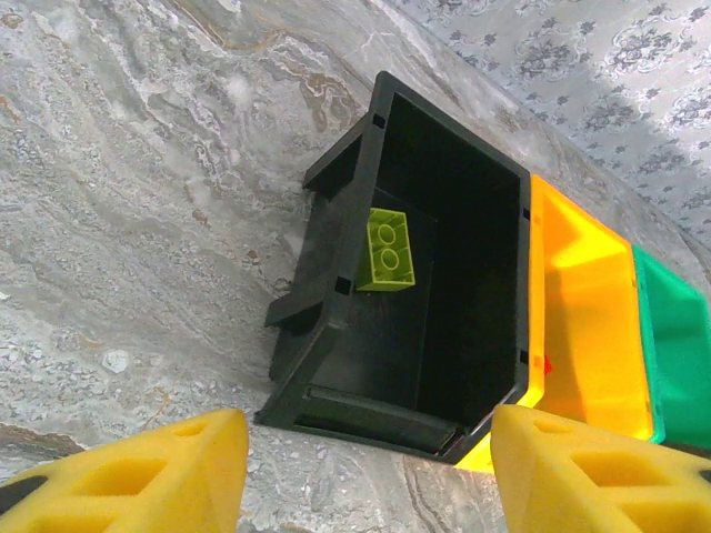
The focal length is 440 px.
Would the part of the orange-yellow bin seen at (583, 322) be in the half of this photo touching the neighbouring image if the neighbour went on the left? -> No.
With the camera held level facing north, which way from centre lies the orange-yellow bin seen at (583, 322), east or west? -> East.
